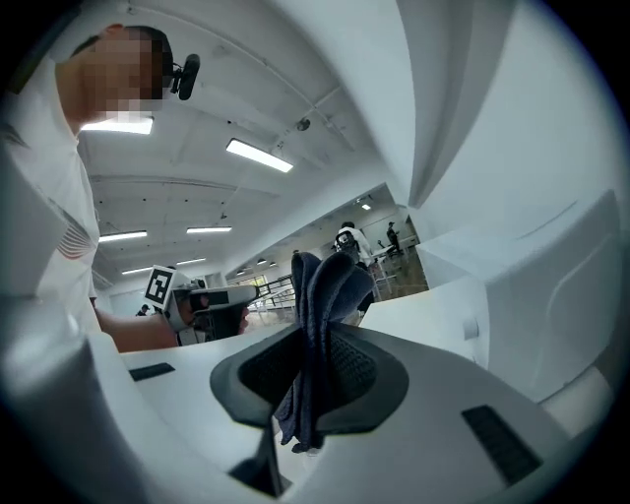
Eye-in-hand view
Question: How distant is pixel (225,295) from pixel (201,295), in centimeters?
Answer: Around 3.8 cm.

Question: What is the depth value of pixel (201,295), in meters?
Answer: Depth: 0.188 m.

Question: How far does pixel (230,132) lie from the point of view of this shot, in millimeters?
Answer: Approximately 1856 mm.

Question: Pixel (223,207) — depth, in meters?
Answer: Roughly 4.013 m from the viewpoint.

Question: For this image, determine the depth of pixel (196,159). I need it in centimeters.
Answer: 203.3 cm.

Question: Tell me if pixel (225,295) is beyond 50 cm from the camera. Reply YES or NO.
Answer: NO.

